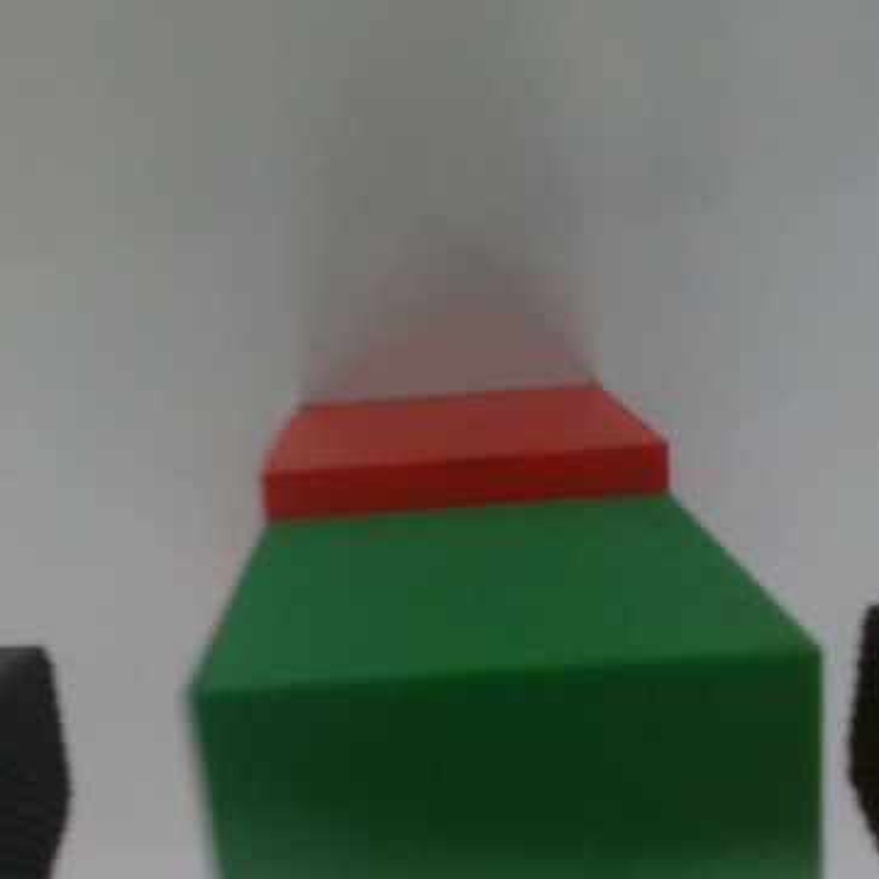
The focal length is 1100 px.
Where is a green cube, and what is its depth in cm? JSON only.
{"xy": [509, 684], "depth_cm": 9.4}
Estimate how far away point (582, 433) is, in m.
0.154
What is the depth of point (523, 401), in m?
0.176
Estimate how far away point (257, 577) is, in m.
0.122
